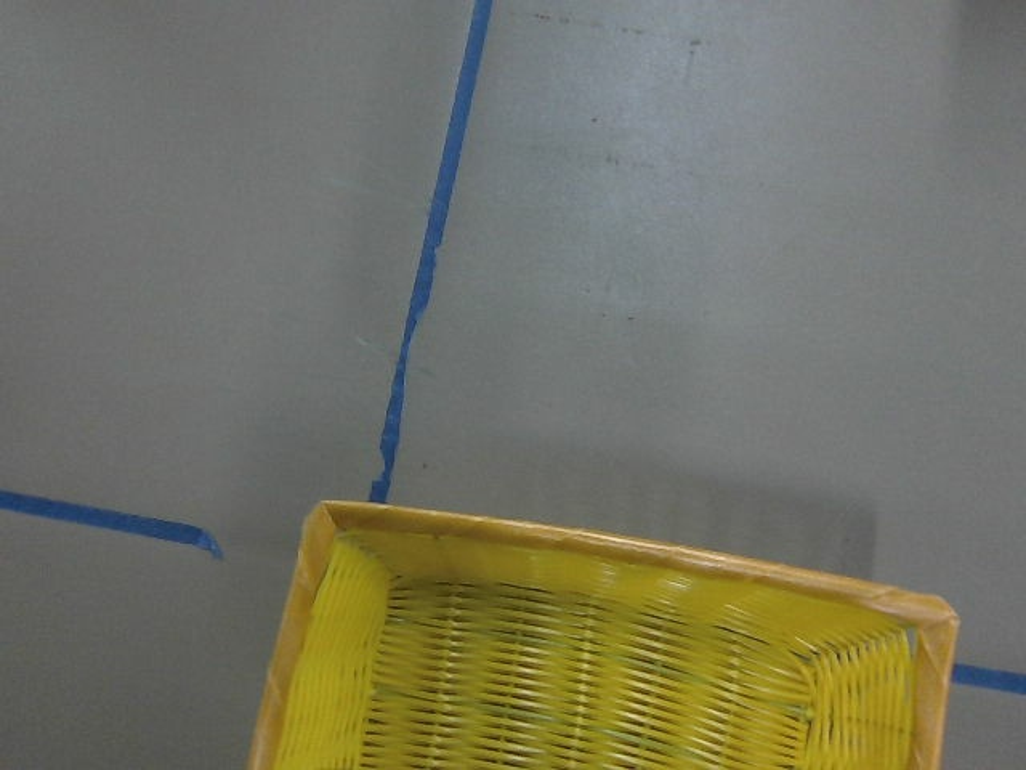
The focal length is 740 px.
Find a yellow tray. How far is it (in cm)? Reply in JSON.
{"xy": [451, 640], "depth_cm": 37.5}
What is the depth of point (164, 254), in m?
0.417
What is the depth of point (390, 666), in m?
0.373
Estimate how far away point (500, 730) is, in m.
0.369
